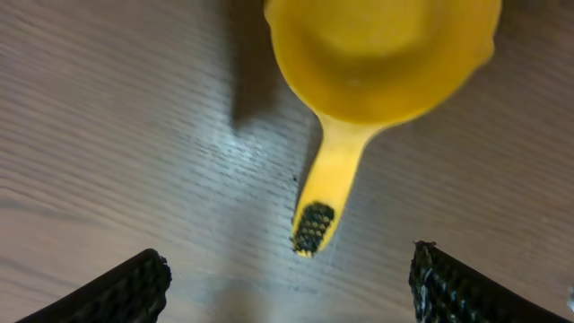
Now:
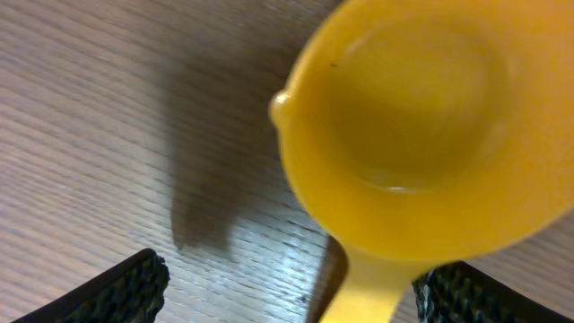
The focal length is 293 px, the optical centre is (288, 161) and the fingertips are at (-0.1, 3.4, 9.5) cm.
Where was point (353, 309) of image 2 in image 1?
[327, 171]
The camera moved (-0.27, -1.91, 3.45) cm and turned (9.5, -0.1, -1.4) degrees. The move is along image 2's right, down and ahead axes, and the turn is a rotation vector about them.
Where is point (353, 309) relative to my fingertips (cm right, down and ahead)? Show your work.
In image 1: (327, 171)
Lens distortion: small
Corrected for the turn = (327, 171) rotated by (-9.5, 0.1, 1.4) degrees = (327, 221)
Disparity in y = 221 − 309 = -88 px
Pixels from centre = 221 − 161 = 60 px
Depth = (focal length × move down − pixels from centre × move ahead) / disparity = (293 × (-1.91) − 60 × 3.45) / (-88) = (-559.63 − 207) / (-88) = -766.63 / (-88) = 8.7 cm
Right of the camera = (x − centre x) × depth / focal length = (353 − 288) × 8.7 / 293 = 1.9 cm
Down from the camera = (y − centre y) × depth / focal length = (309 − 161) × 8.7 / 293 = 4.4 cm
Offset = (right, down, depth) − fingertips = (1.9, 4.4, 8.7) − (-0.1, 3.4, 9.5) = (2.0, 1.0, -0.8) cm
Would the fingertips close on that exact spot? maybe
